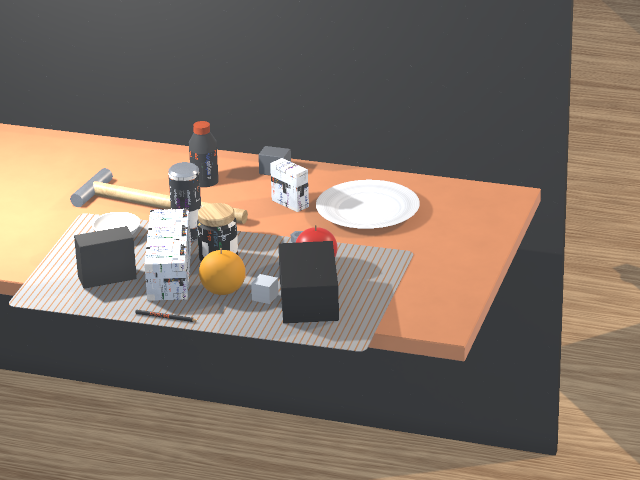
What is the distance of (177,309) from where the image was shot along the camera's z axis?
11.255 ft

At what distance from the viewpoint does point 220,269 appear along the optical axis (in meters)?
3.42

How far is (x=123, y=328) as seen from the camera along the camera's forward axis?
4447mm

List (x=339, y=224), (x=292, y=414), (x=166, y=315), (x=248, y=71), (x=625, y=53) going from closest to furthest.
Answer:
(x=166, y=315) < (x=339, y=224) < (x=248, y=71) < (x=292, y=414) < (x=625, y=53)

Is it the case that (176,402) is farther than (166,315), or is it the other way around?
(176,402)

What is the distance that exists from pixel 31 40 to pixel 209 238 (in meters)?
0.86

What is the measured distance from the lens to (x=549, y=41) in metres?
3.83

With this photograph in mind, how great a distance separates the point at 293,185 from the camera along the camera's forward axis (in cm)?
369.7

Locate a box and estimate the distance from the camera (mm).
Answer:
[308,282], 3364 mm

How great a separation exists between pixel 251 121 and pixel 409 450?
76.3 cm

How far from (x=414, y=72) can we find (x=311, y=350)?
0.69m

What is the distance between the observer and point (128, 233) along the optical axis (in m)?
3.49

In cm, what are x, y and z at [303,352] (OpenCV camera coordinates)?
(-3.4, 23.4, 433.2)

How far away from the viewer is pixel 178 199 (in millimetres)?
3585

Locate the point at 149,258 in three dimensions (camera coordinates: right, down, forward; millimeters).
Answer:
(-281, 31, 3439)

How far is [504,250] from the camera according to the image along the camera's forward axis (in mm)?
3577

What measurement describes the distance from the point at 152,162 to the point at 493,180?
65.5cm

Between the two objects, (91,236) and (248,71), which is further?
(248,71)
